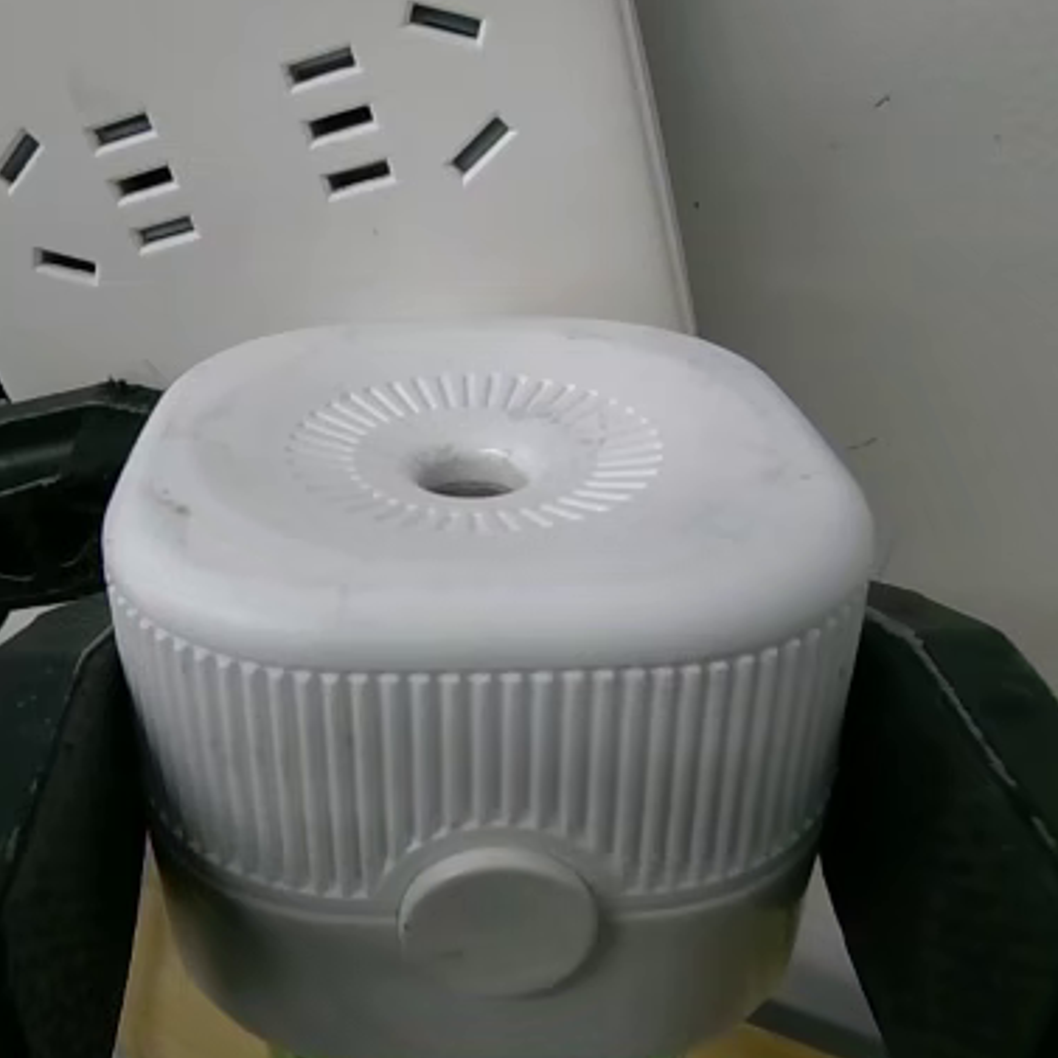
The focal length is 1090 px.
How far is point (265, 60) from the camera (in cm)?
10.5
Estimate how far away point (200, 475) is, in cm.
8.0
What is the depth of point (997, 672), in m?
0.073
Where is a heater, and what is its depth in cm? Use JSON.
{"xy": [486, 635], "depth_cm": 6.5}
